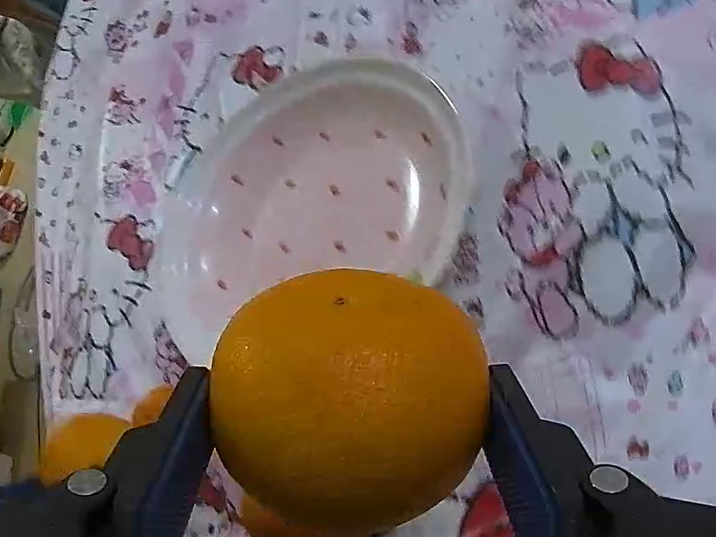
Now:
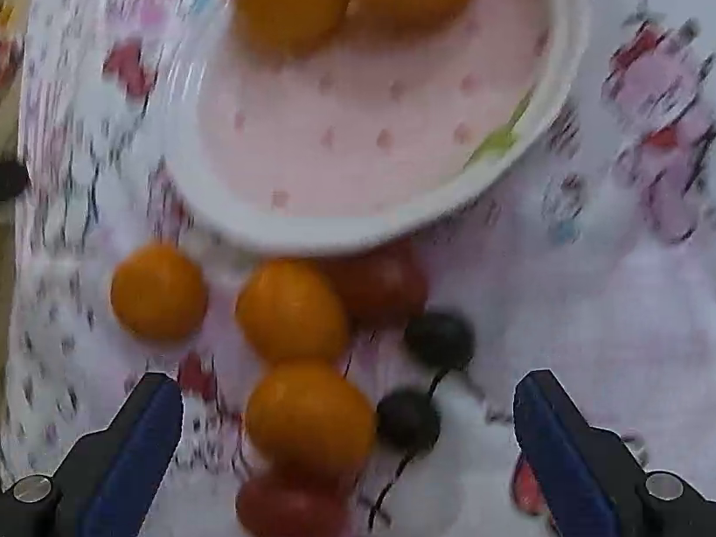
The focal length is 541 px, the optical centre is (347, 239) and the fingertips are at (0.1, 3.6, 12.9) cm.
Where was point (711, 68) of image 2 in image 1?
[579, 188]
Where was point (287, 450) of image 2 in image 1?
out of view
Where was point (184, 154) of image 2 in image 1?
[180, 313]
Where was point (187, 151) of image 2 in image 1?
[183, 311]
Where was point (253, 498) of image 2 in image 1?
out of view
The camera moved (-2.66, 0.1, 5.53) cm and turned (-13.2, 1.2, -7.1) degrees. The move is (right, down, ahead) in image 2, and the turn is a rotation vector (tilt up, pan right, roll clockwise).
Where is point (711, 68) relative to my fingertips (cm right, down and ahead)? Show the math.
In image 1: (579, 188)
Lens distortion: too large to triangulate
Depth ≈ 15.0 cm
Right of the camera ≈ 12.7 cm
Down from the camera ≈ -6.0 cm
From the fingertips = (right, down, depth) - fingertips = (12.7, -6.0, 15.0) - (0.1, 3.6, 12.9) = (12.6, -9.6, 2.1) cm
If I closed now, would that point be between the fingertips? no
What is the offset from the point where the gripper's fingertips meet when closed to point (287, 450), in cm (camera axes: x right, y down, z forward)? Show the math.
In image 1: out of view, so can't triangulate
Depth ≈ 16.2 cm
Right of the camera ≈ -1.9 cm
Down from the camera ≈ 6.7 cm
From the fingertips = (right, down, depth) - fingertips = (-1.9, 6.7, 16.2) - (0.1, 3.6, 12.9) = (-2.0, 3.1, 3.3) cm
If I closed now, would that point be between the fingertips? no
